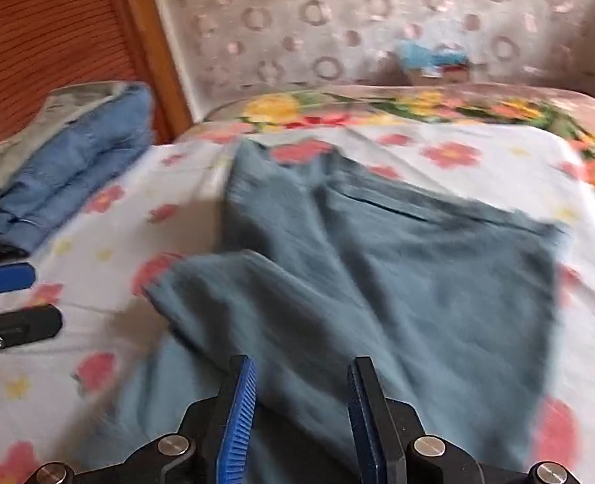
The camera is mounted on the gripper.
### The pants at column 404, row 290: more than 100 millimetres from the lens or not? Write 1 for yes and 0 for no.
1

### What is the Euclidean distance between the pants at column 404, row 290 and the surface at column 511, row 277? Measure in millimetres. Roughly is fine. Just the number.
55

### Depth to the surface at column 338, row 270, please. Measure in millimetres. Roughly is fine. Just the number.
208

